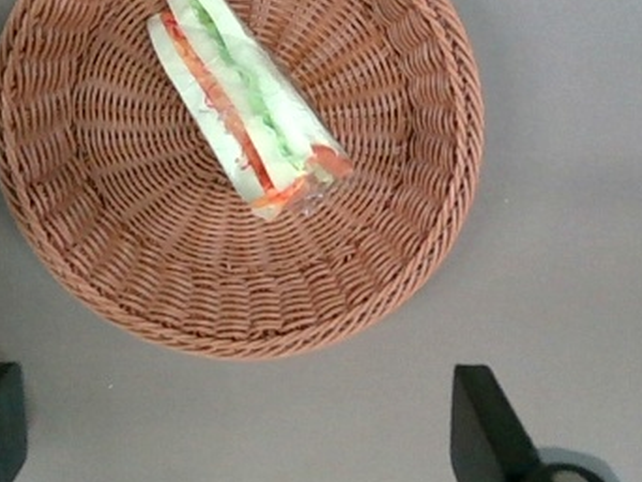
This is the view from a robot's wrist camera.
1. offset fingertips→the sandwich, gripper frame, all three axes
Use inches.
Head 0.6 in to the left, 1.5 in up and 8.8 in forward.
2. Estimate the distance from the fingertips to the basket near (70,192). Use inches.
It's 13.4 in.
